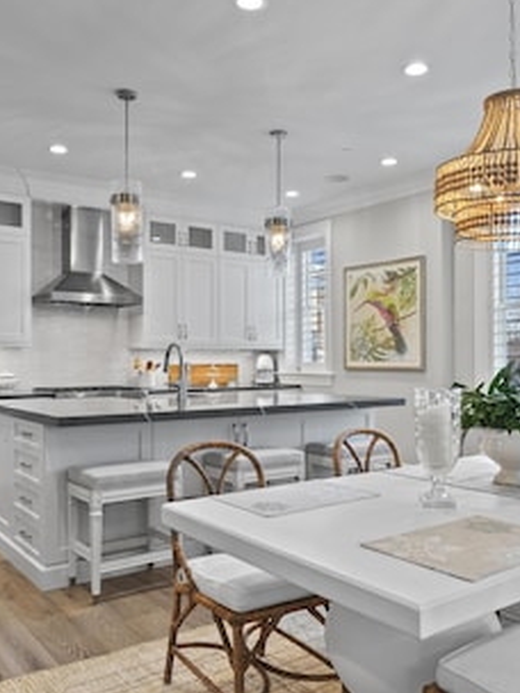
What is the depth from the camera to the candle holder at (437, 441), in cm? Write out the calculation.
Edge pixels: (436, 388), (439, 508)
Physical size parallel to the image plane ≈ 32.9 cm
Size in pixels = sqrt((439 - 436)^2 + (508 - 388)^2) = 120 px
Focal length ≈ 700 px
Distance from the camera = focal length * physical size / size in pixels = 700 * 32.9 / 120 = 191.9 cm
